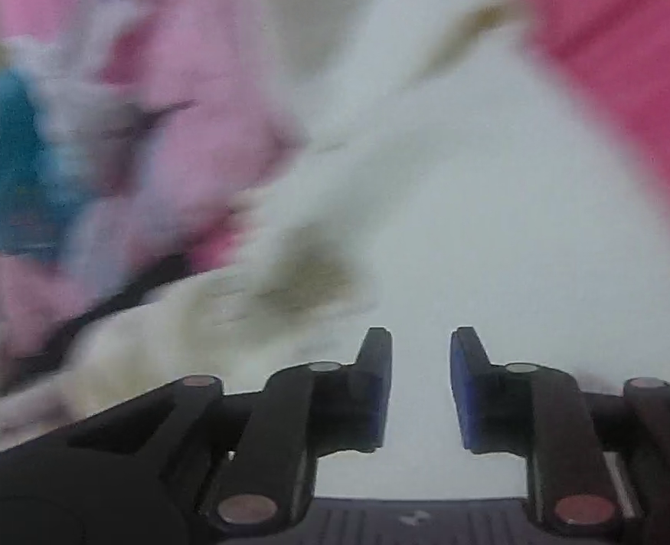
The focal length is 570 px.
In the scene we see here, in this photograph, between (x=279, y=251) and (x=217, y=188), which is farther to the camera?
(x=217, y=188)

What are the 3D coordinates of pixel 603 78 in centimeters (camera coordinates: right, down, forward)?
(9.9, -7.3, 18.8)

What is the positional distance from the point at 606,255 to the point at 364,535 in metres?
0.136

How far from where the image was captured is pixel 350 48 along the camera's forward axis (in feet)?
1.220

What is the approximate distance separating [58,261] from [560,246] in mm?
939

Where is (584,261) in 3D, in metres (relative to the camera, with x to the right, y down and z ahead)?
(0.079, -0.003, 0.169)

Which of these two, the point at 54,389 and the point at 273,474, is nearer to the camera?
the point at 273,474

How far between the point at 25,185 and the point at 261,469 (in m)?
0.940

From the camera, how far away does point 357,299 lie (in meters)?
0.300

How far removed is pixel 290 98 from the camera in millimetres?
408

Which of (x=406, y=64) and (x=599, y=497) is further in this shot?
(x=406, y=64)

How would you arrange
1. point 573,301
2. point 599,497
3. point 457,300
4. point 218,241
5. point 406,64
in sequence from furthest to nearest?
point 218,241 → point 406,64 → point 457,300 → point 573,301 → point 599,497

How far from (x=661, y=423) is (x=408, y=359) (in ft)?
0.563

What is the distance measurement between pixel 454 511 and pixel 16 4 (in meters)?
0.825

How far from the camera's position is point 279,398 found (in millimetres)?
91

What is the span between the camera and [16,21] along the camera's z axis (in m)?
0.644

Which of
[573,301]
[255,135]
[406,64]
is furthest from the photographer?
[255,135]

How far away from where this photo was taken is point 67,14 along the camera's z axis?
0.620 meters

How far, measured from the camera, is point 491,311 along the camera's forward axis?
202 mm

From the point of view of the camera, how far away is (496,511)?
2.38 inches

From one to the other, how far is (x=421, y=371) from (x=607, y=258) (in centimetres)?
9.7

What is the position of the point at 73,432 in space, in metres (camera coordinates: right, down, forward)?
(-0.039, 0.024, 0.075)

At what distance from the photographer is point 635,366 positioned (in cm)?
13.9
